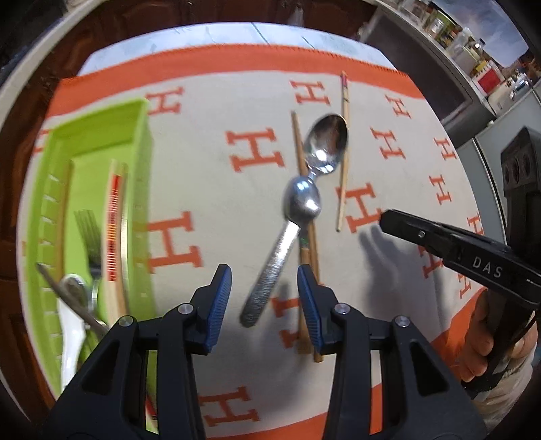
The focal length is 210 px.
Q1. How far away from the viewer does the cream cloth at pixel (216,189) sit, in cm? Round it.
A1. 16

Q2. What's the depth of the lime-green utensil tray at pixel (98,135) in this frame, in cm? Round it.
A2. 14

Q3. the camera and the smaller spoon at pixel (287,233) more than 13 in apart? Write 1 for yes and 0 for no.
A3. 0

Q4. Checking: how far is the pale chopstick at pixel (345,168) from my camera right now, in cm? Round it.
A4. 19

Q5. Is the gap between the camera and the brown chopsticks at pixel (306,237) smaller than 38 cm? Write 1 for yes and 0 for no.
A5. 1

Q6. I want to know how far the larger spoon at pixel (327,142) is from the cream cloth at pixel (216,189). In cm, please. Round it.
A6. 11

